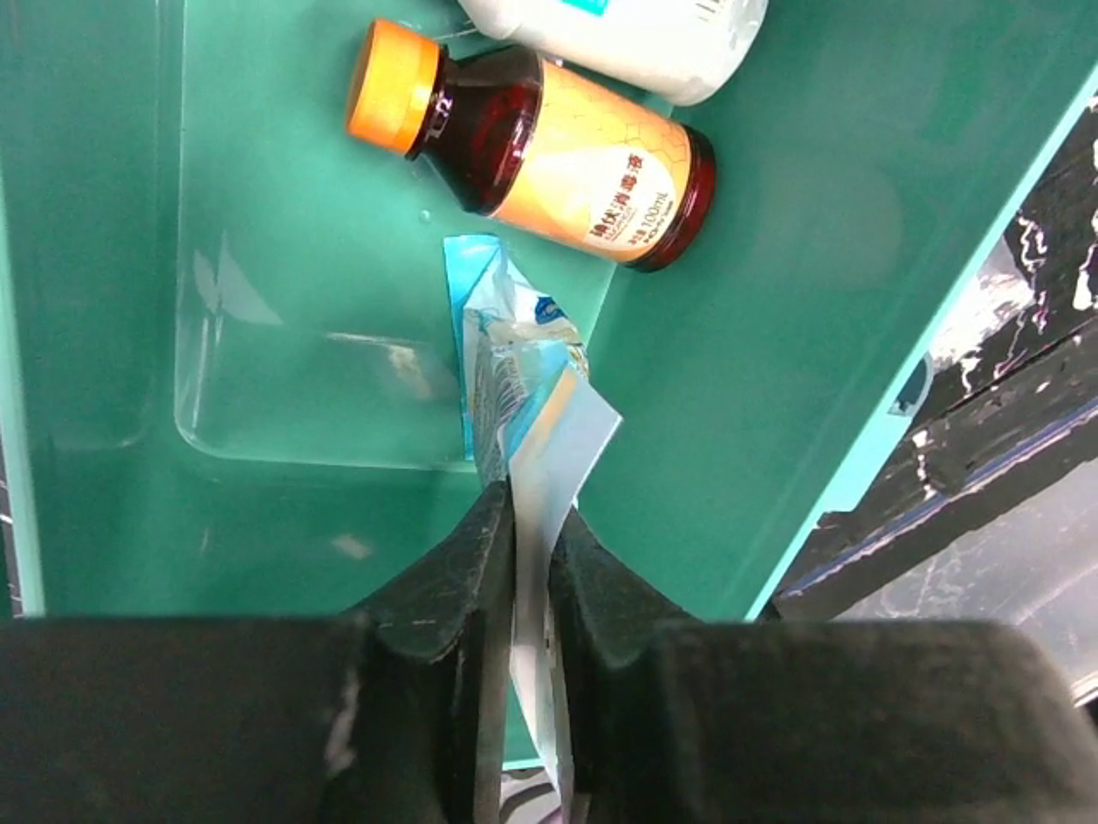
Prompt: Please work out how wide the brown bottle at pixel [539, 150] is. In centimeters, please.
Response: 4.0 cm

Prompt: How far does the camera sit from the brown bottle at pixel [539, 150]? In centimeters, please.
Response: 16.8 cm

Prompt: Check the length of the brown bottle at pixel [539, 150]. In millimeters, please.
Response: 100 mm

